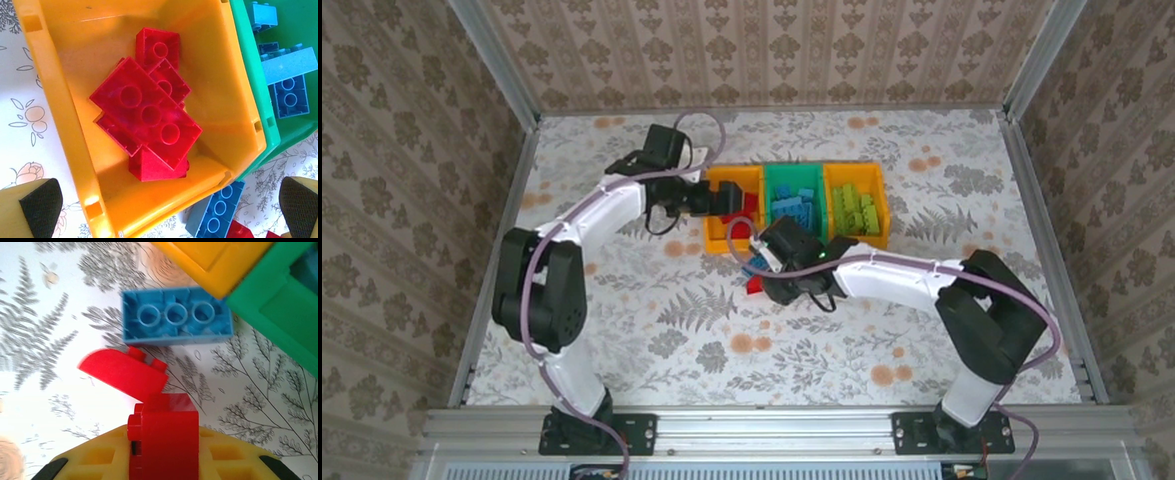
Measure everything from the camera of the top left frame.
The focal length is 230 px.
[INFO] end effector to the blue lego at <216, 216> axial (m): 0.07
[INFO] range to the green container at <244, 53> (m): 0.15
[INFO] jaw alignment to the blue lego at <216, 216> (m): 0.05 right / 0.11 down
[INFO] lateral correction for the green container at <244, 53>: right
